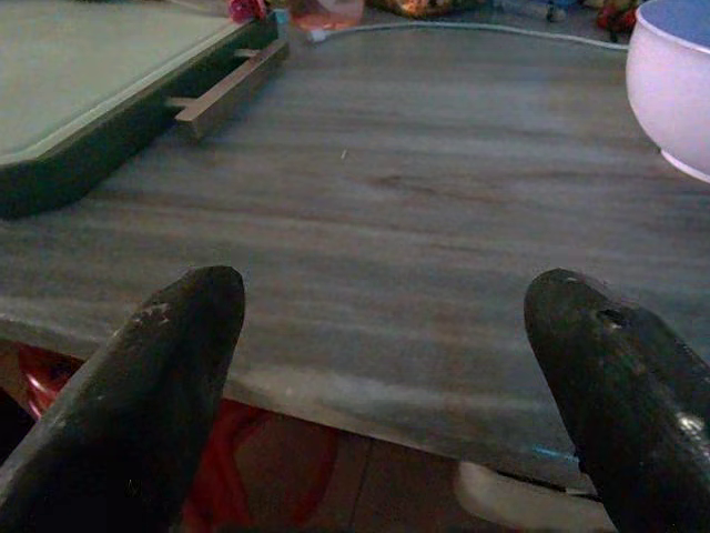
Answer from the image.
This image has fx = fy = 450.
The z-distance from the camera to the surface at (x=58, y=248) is 178 millimetres.
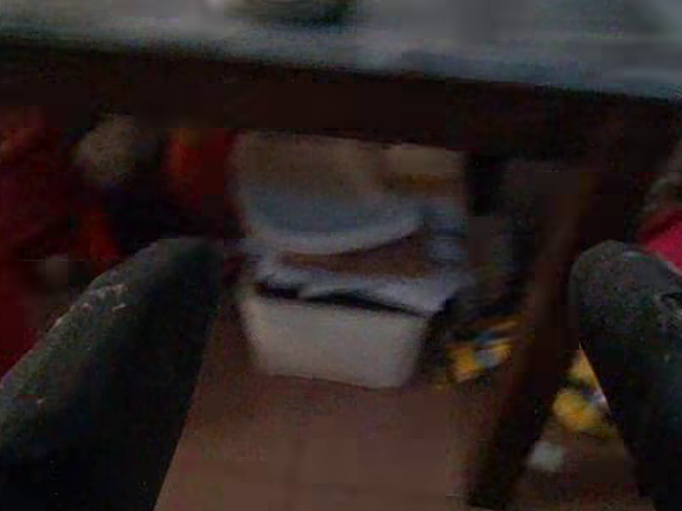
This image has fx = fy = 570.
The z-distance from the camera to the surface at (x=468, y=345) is 999 millimetres.
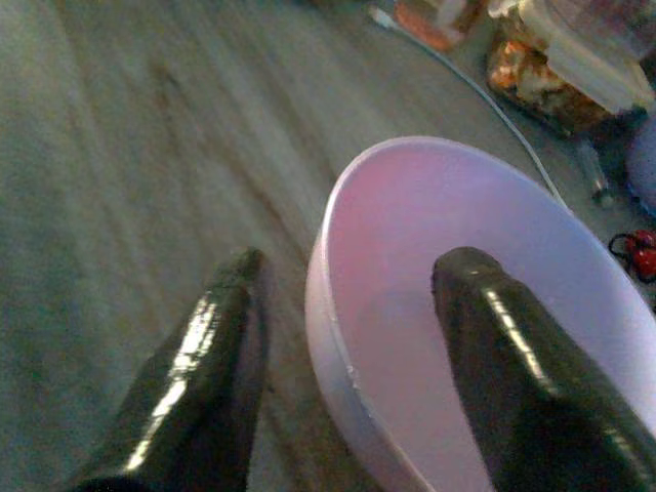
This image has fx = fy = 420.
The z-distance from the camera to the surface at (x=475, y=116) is 337 millimetres.
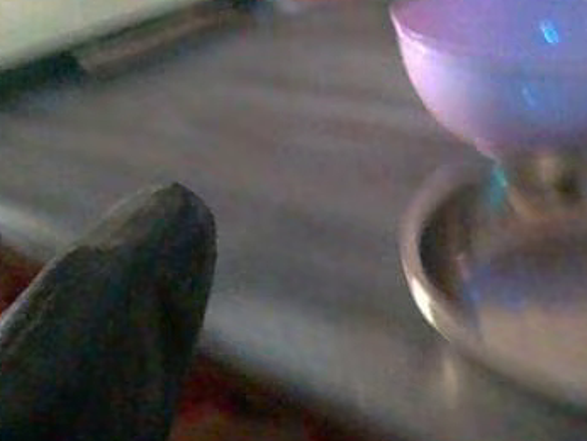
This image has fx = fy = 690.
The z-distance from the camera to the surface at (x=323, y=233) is 293 millimetres.
